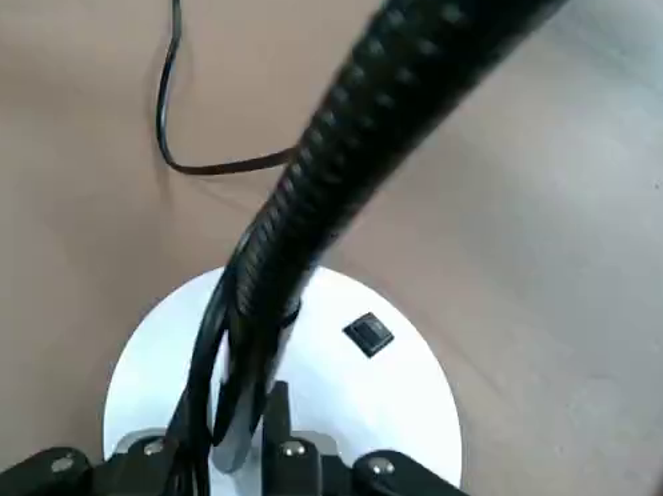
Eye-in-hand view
Find the depth of the small black switch at (371, 336). Use m. Answer: 0.227
gripper aperture needed for the small black switch at (371, 336) (m)? Answer: 0.016
